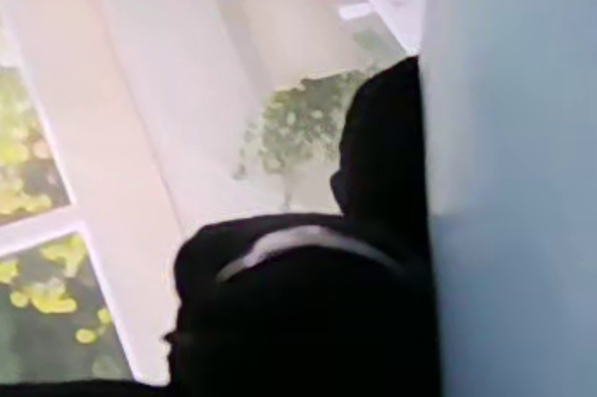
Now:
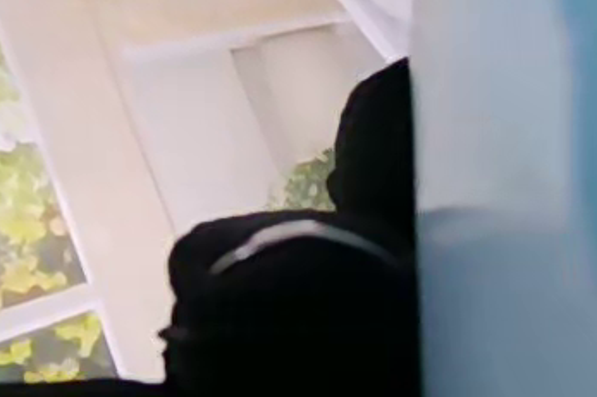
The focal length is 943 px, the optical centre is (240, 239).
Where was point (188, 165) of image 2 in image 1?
[169, 94]
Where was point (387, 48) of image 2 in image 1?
out of view
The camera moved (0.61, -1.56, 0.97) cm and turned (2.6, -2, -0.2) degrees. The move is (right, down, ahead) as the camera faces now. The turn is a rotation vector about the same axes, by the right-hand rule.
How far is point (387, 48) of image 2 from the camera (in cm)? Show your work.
In image 1: out of view, so can't triangulate
Depth ~ 52.8 cm
